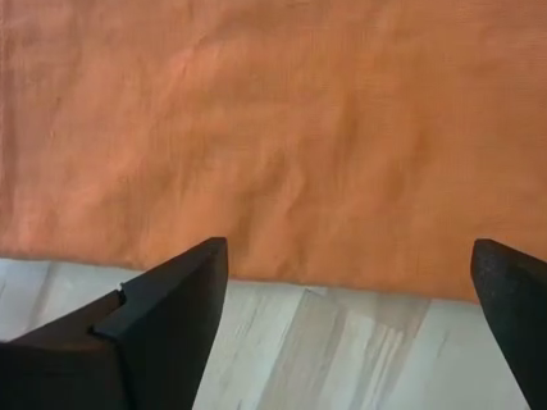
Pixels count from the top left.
In 3D, how far are the fingertips from the brown-orange cloth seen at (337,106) (metres)?

Roughly 0.058 m.

